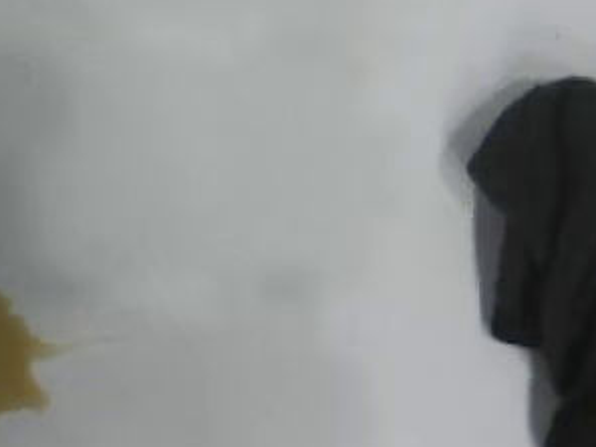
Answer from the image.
> The point at 41,272 from the point at 103,236, distance?
(1) 3.6cm
(2) 2.0cm
2
> Depth reading at the point at 347,230?
(1) 27.1cm
(2) 45.0cm
1
> Please compute the straight-line distance between the point at 274,127 and the point at 246,143. Give it in cm.
0.9cm
> 60cm: is the point at 274,127 farther than that from the camera?
(1) No
(2) Yes
1
